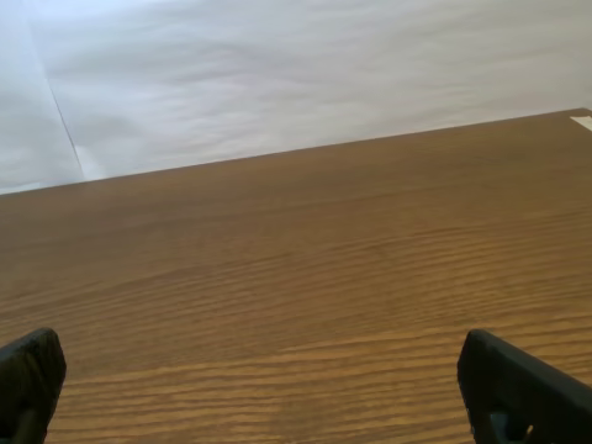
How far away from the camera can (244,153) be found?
2.087ft

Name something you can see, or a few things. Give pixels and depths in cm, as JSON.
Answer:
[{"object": "white backdrop", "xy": [292, 74], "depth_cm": 58.5}]

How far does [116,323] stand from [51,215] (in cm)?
26.8

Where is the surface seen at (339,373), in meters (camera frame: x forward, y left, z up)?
(0.299, -0.031, -0.111)

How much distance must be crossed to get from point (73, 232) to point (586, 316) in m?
0.530

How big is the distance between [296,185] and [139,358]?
12.19 inches

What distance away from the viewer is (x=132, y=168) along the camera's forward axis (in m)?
0.615

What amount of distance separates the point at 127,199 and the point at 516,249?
0.474 meters

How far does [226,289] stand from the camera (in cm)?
38.0

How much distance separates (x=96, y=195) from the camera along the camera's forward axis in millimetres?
565

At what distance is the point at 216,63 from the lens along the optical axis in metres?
0.556

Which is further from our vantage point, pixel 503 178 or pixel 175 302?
pixel 503 178

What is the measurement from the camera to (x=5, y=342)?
335 mm

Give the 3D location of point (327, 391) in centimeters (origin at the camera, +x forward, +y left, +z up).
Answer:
(28.6, -2.1, -12.0)

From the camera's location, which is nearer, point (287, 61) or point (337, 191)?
point (337, 191)

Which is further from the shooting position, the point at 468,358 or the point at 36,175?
the point at 36,175

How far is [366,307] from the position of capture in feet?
1.159

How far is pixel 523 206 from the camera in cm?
47.5
